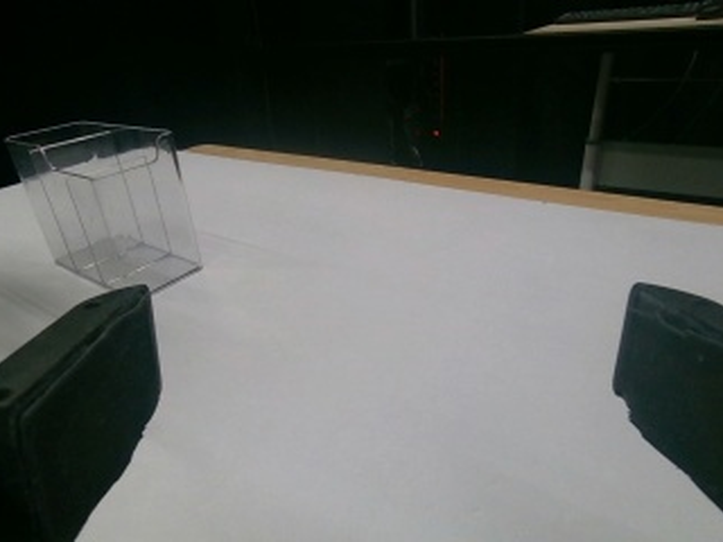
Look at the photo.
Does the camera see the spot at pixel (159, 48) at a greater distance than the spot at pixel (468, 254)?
yes

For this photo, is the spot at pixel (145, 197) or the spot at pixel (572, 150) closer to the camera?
the spot at pixel (145, 197)

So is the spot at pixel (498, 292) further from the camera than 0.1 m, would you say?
yes

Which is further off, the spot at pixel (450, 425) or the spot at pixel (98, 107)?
the spot at pixel (98, 107)

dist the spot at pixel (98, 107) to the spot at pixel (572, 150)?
1.499 m

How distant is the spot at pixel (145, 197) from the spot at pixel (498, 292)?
0.234 m

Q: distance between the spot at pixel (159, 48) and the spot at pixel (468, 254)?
1.283 m

